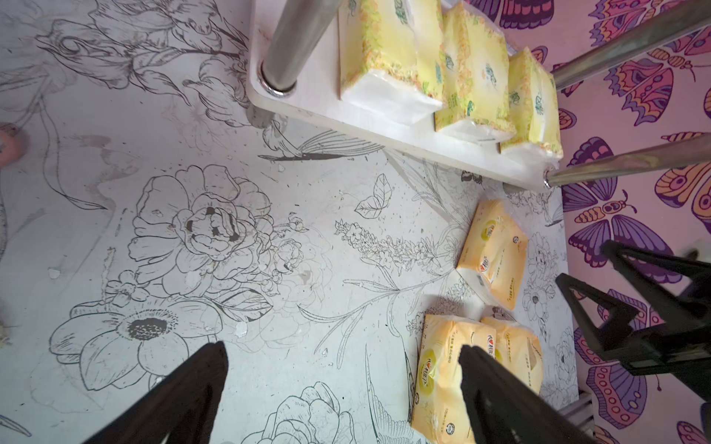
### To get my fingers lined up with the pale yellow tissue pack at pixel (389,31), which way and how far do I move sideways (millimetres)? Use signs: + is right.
+34

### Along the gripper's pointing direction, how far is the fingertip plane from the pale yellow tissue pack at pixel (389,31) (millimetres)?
163

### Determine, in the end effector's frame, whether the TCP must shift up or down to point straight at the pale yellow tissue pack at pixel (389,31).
up

